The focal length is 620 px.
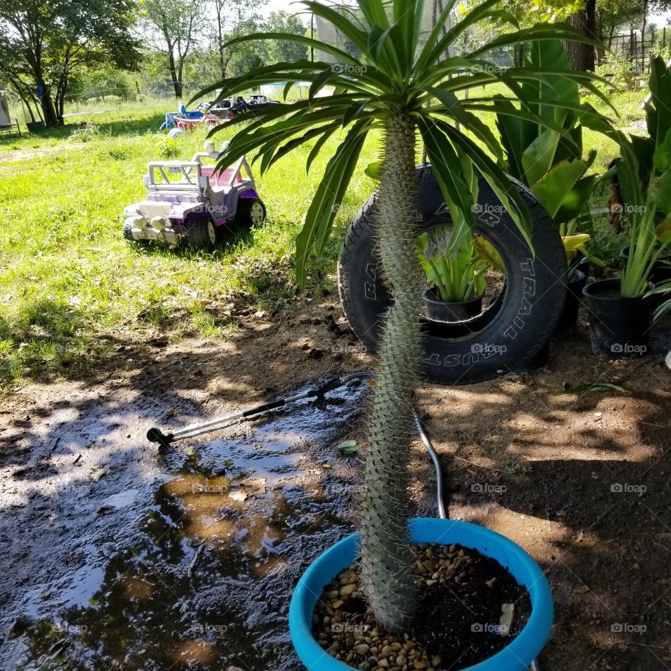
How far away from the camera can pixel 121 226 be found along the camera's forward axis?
7266mm

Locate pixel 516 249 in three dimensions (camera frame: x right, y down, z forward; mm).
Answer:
(904, -427, 3088)

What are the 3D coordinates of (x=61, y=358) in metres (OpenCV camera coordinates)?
(-1.93, 0.17, 4.38)

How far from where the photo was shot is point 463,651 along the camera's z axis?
1.68 meters

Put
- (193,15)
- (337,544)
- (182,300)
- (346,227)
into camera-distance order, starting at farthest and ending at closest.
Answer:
(193,15), (346,227), (182,300), (337,544)

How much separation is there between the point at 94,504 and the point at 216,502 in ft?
1.96

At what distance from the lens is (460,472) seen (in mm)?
2770

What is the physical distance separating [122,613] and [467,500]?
4.64 feet

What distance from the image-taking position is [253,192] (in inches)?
266

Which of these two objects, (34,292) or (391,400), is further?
(34,292)

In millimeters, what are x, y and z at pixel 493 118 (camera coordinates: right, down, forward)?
(2583, -3556, 10156)

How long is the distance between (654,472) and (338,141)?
868cm

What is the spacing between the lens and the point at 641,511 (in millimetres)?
2377

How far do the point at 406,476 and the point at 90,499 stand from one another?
190 cm

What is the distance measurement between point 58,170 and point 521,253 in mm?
10676

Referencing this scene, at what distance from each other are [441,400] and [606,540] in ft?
4.17

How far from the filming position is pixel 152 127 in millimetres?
17312

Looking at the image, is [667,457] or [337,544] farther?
[667,457]

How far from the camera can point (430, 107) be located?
1409mm

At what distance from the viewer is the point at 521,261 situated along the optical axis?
10.2 ft

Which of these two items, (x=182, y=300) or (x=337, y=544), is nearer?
(x=337, y=544)

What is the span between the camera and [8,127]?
23.2 m

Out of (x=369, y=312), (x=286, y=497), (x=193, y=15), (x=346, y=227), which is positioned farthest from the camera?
(x=193, y=15)
